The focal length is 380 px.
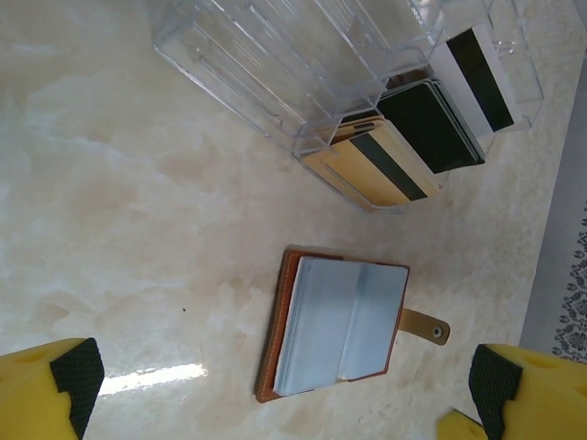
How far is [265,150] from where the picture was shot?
226 millimetres

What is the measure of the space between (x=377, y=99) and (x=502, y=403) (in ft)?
0.540

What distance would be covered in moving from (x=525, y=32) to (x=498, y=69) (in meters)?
0.343

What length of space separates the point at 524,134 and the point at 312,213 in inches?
16.28

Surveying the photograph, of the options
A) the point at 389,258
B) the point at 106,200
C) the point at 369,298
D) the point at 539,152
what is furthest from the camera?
the point at 539,152

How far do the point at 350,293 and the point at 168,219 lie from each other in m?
0.155

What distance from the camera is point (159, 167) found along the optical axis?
184 mm

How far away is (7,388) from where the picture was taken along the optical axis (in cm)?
6.4

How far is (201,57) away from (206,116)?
1.15 inches

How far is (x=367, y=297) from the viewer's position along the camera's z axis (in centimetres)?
30.5

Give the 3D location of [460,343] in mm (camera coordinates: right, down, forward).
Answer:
(214, 158, 486)

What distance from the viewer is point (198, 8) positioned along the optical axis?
18.4 centimetres

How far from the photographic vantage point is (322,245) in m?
0.274

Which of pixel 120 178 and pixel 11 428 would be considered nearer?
pixel 11 428

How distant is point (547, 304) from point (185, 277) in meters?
0.732

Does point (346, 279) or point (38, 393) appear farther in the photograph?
point (346, 279)

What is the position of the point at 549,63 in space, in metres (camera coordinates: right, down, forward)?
(0.363, -0.222, 0.543)

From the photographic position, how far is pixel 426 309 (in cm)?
40.2

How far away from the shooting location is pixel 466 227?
0.438m

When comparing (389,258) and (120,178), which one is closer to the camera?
(120,178)

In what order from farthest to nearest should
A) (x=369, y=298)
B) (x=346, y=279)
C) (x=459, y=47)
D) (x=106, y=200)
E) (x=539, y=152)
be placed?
(x=539, y=152), (x=369, y=298), (x=346, y=279), (x=459, y=47), (x=106, y=200)

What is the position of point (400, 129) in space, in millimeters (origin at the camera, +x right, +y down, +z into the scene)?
(62, -53, 222)

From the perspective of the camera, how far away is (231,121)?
0.679 feet
